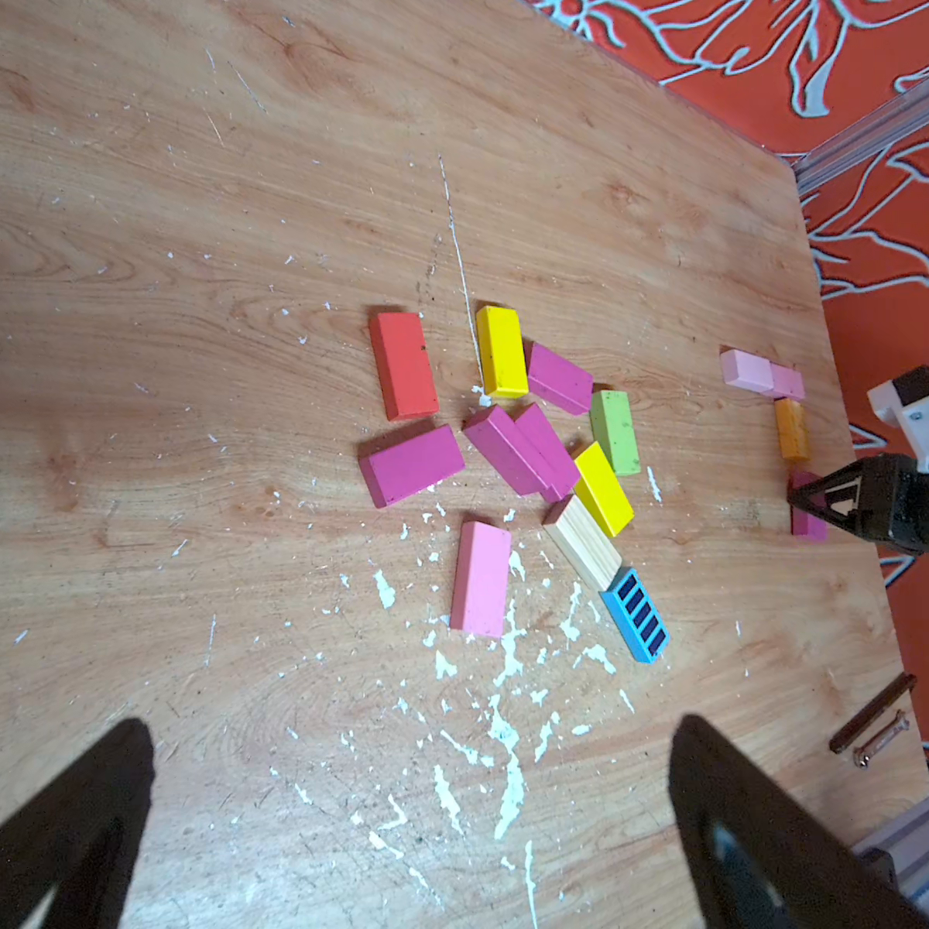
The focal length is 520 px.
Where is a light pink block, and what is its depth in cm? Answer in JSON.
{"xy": [745, 369], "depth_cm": 49.8}
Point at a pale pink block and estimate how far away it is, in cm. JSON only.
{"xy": [482, 572], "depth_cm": 30.8}
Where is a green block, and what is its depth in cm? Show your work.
Position in the image: (611, 420)
Opposite edges: (605, 390), (621, 475)
Apparent size = sqrt((621 - 605)^2 + (475 - 390)^2) = 86 px
Actual size: about 6.1 cm
Depth = focal length * actual size / apparent size = 520 * 6.1 / 86 = 36.9 cm
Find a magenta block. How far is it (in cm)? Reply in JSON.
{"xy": [426, 459], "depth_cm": 30.3}
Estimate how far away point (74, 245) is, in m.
0.25
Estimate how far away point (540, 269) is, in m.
0.41
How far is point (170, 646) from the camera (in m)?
0.23
